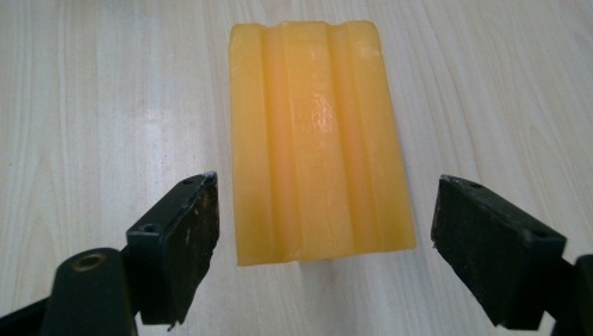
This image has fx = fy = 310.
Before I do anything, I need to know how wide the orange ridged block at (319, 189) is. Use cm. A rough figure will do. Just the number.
7
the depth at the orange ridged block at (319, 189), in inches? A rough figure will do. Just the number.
5
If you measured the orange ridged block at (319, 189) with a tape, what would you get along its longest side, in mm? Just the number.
102
